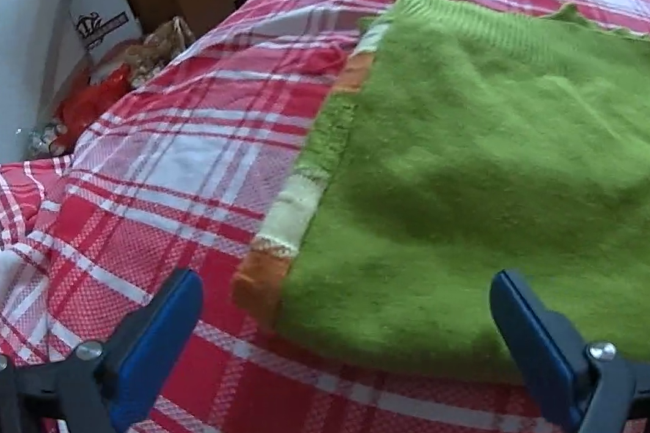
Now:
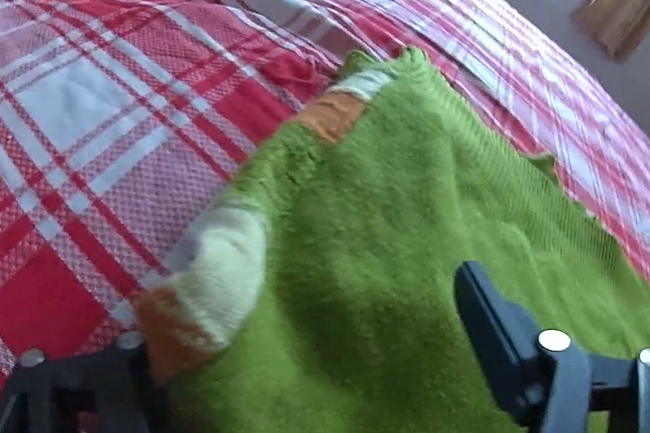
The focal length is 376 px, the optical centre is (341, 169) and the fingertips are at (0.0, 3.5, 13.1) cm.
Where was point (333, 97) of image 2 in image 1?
[350, 62]
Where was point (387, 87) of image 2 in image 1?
[386, 32]
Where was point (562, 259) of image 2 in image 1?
[611, 82]
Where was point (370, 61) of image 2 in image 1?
[374, 20]
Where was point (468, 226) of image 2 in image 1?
[500, 93]
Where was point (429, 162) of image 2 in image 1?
[439, 65]
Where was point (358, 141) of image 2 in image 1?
[376, 79]
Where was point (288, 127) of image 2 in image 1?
[326, 100]
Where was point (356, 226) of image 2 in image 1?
[396, 134]
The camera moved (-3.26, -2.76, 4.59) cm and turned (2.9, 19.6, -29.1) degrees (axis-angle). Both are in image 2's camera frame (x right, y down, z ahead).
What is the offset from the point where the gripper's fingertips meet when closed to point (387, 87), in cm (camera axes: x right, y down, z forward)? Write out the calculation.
Same point in image 1: (386, 32)
Lens distortion: too large to triangulate
Depth by eye ≈ 18.5 cm
Right of the camera = (x − centre x) × depth / focal length = (387 − 341) × 18.5 / 376 = 2.3 cm
Down from the camera = (y − centre y) × depth / focal length = (87 − 169) × 18.5 / 376 = -4.0 cm
From the fingertips = (right, down, depth) − fingertips = (2.3, -4.0, 18.5) − (0.0, 3.5, 13.1) = (2.3, -7.5, 5.4) cm
Between the fingers? no
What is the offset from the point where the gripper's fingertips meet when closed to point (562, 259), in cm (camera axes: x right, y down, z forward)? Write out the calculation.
Same point in image 1: (611, 82)
Lens distortion: too large to triangulate
Depth by eye ≈ 21.1 cm
Right of the camera ≈ 14.5 cm
Down from the camera ≈ 5.9 cm
From the fingertips = (right, down, depth) − fingertips = (14.5, 5.9, 21.1) − (0.0, 3.5, 13.1) = (14.5, 2.4, 8.0) cm
Between the fingers? no
